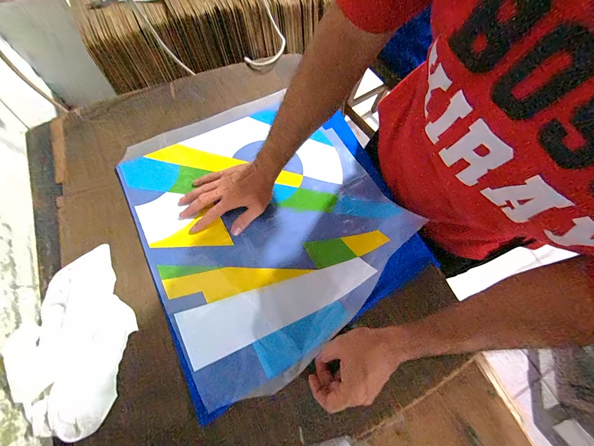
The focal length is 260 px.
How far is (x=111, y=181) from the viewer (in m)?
0.52

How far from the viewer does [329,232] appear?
0.48 m

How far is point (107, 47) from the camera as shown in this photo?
0.62m

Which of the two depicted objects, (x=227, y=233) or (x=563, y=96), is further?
(x=227, y=233)

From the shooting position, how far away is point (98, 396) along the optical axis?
356mm

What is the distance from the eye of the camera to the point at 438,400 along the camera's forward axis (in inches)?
15.30

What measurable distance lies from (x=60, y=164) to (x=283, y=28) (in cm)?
70.1

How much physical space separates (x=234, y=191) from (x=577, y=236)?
0.44 m

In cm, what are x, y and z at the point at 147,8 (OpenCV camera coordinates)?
(-38.3, -55.0, 65.3)

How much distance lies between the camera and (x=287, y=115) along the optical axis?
0.39 metres

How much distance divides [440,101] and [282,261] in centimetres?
32.4

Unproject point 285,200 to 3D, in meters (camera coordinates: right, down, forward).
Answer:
(-0.023, -0.045, 0.506)

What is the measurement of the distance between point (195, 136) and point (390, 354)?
1.786 ft

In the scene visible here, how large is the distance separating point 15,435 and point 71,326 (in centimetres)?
12.8

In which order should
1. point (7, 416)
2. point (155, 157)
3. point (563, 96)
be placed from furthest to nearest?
point (155, 157) → point (7, 416) → point (563, 96)

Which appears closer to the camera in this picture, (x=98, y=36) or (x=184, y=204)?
(x=184, y=204)

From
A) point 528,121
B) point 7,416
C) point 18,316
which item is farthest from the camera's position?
point 18,316

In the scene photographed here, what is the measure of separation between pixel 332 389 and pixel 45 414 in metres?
0.37

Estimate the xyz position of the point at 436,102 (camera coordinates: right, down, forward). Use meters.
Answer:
(0.149, -0.129, 0.273)

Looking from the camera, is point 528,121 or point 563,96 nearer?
point 563,96

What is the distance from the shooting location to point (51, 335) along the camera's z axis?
1.239ft

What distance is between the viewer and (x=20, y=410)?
326 mm

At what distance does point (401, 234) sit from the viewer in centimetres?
45.2
